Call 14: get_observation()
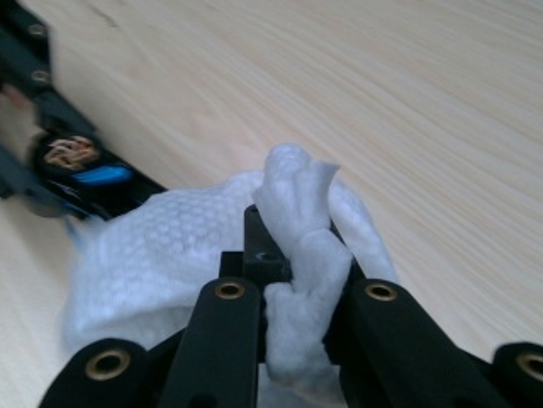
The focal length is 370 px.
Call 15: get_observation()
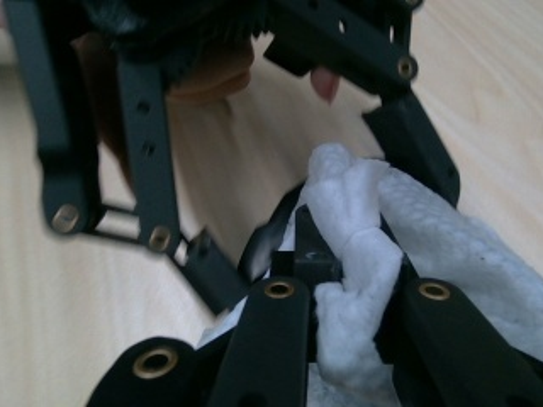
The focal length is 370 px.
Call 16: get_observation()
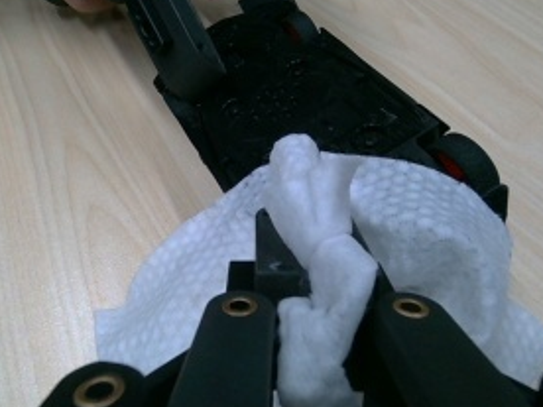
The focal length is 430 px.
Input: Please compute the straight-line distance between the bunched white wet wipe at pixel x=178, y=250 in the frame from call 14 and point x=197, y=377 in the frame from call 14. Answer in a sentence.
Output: distance from the bunched white wet wipe at pixel x=178, y=250 in the frame from call 14 to point x=197, y=377 in the frame from call 14 is roughly 5.0 centimetres
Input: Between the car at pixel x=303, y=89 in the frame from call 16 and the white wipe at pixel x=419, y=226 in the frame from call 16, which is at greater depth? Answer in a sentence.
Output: When the car at pixel x=303, y=89 in the frame from call 16 and the white wipe at pixel x=419, y=226 in the frame from call 16 are compared by camera distance, the farther is the car.
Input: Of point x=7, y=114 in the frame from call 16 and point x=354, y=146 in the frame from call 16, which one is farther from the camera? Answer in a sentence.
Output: Ranking point x=354, y=146 in the frame from call 16 and point x=7, y=114 in the frame from call 16 by depth, the farther comes out as point x=7, y=114 in the frame from call 16.
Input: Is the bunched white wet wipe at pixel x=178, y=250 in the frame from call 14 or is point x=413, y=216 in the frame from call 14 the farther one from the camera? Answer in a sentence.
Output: When the bunched white wet wipe at pixel x=178, y=250 in the frame from call 14 and point x=413, y=216 in the frame from call 14 are compared by camera distance, the farther is point x=413, y=216 in the frame from call 14.
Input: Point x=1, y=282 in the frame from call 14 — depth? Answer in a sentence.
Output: Looking through the camera, point x=1, y=282 in the frame from call 14 is about 16.7 centimetres away.
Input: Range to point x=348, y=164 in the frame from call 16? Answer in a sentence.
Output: From the lens, point x=348, y=164 in the frame from call 16 is about 8.8 centimetres away.
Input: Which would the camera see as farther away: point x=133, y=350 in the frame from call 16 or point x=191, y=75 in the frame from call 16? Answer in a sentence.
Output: Between point x=133, y=350 in the frame from call 16 and point x=191, y=75 in the frame from call 16, the more distant from the lens is point x=191, y=75 in the frame from call 16.
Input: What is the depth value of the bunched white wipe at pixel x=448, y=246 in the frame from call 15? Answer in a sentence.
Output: The camera sees the bunched white wipe at pixel x=448, y=246 in the frame from call 15 at a depth of 7.9 centimetres.
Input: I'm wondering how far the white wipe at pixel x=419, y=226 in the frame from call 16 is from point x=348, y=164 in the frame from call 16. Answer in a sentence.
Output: A straight line from point x=348, y=164 in the frame from call 16 to the white wipe at pixel x=419, y=226 in the frame from call 16 would be 1.9 centimetres long.
